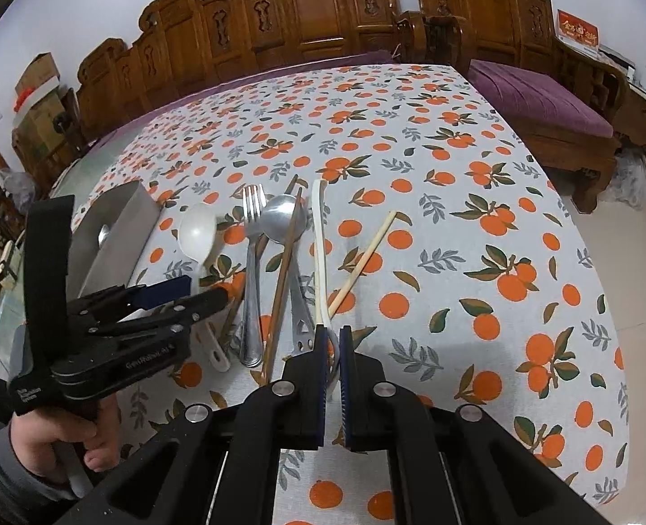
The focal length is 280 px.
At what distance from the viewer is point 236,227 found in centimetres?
27.4

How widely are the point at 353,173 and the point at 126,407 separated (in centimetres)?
32.9

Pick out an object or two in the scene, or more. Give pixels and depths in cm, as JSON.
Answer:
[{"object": "white spoon", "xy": [196, 235], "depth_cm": 26.0}, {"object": "long white plastic knife", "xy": [318, 242], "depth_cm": 23.6}]

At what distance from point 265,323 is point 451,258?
157 mm

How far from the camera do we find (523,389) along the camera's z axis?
137 millimetres

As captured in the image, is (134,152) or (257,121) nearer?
(257,121)

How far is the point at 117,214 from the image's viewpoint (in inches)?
13.33

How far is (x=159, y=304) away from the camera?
0.680 ft

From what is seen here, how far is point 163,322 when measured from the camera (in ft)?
0.473

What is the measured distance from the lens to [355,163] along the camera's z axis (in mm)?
299

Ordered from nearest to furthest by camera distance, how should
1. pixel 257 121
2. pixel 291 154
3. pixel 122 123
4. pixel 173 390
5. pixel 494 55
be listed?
pixel 173 390, pixel 291 154, pixel 257 121, pixel 494 55, pixel 122 123

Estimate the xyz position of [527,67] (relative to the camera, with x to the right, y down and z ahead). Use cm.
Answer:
(94.9, -92.8, 77.8)

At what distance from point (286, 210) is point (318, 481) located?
219mm

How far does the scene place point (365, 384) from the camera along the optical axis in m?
0.084

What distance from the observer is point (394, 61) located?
84.1cm

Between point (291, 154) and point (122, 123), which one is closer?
point (291, 154)

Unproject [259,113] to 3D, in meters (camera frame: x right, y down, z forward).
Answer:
(-0.118, -0.271, 0.446)

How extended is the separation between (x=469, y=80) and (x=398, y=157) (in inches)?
24.94
